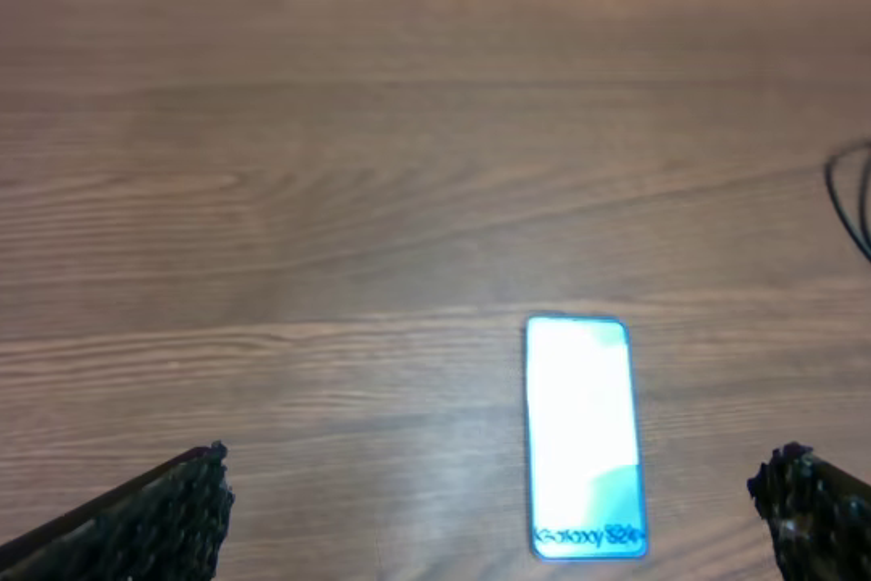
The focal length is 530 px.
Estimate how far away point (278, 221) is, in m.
0.386
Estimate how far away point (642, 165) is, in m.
0.451
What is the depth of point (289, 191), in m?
0.396
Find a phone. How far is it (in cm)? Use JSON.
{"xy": [591, 525], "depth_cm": 33.6}
